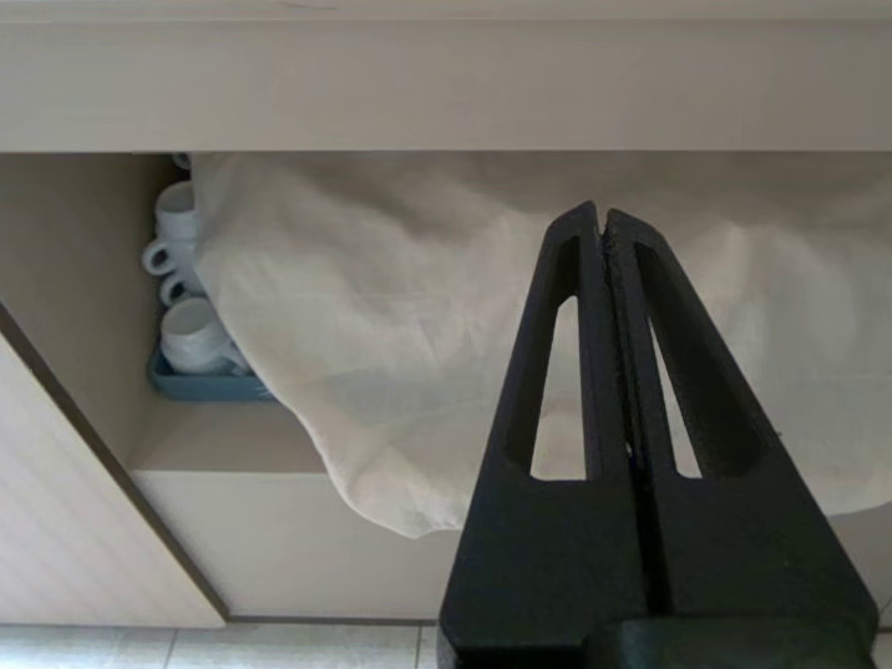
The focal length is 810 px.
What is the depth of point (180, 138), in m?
0.491
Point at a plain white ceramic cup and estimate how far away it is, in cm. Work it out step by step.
Location: (196, 341)
Endpoints: (172, 305), (214, 372)
Span in pixels = sqrt((214 - 172)^2 + (372 - 305)^2) = 79 px
Actual span: about 8.1 cm
Distance = focal length * actual span / span in pixels = 810 * 8.1 / 79 = 83.1 cm
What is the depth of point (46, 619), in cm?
101.1
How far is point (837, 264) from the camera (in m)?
0.709
